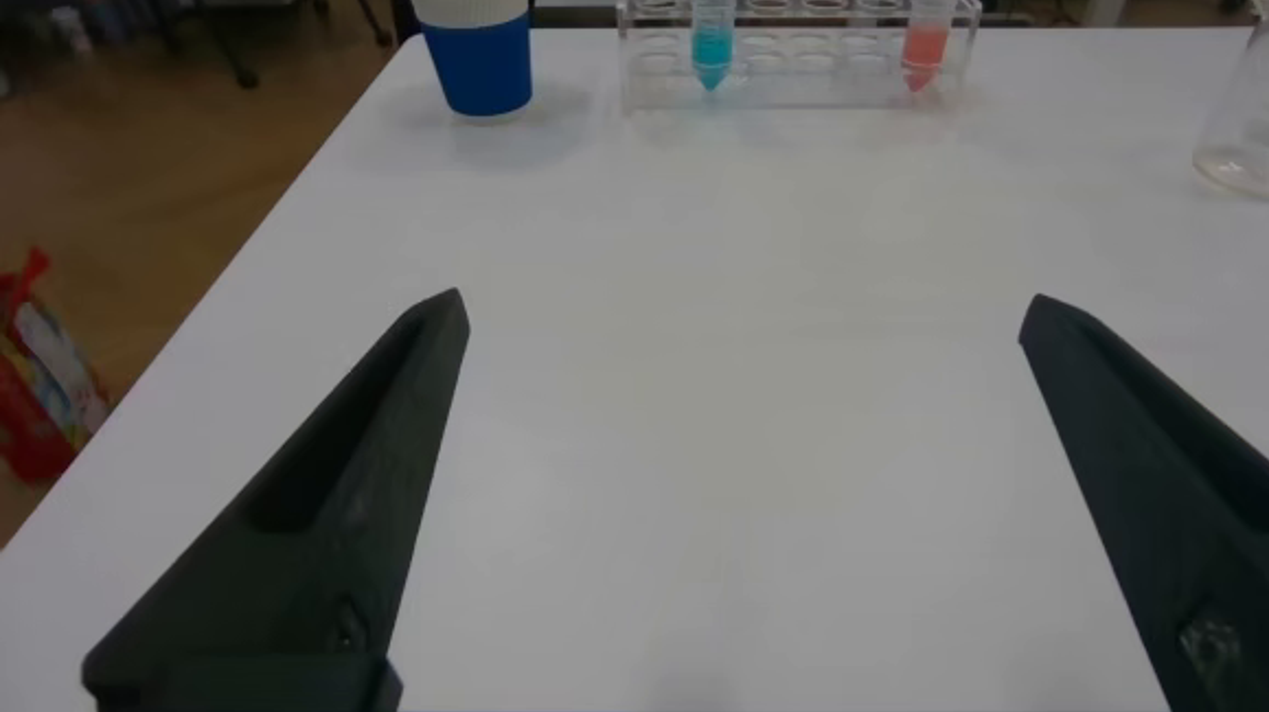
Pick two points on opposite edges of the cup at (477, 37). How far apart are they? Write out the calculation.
Actual size ≈ 6.4 cm
Endpoints: (425, 39), (528, 37)
Size in the image = √((528 − 425)² + (39 − 37)²) = 103 px
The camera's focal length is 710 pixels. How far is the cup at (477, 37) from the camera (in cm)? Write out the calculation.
Depth = focal length × actual size / size in the image = 710 × 6.4 / 103 = 44.1 cm
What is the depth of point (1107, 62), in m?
0.57
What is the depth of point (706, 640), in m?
0.23
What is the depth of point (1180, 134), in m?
0.48
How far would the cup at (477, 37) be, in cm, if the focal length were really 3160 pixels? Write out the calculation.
Depth = focal length × actual size / size in the image = 3160 × 6.4 / 103 = 196.3 cm
